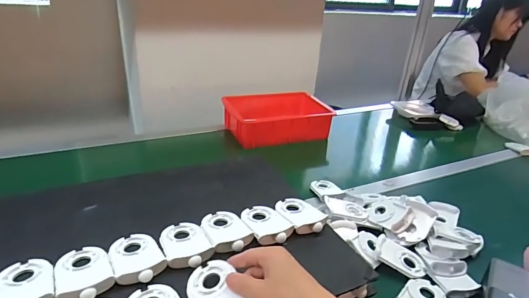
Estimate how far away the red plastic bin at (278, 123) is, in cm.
104.1
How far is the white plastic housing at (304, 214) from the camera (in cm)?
53.4
